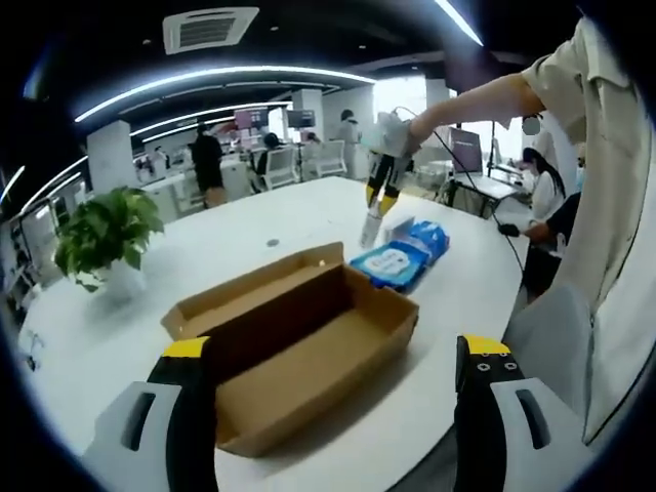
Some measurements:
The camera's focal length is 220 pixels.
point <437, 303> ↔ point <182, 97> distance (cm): 606
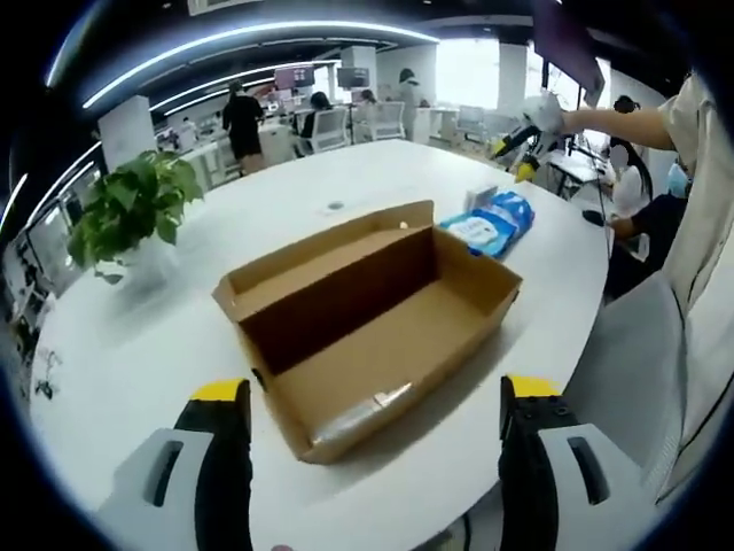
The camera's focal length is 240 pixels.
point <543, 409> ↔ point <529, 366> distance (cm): 25
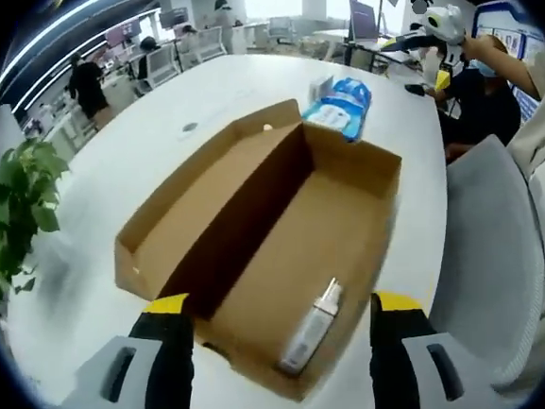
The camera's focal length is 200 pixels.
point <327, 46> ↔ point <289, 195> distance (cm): 258
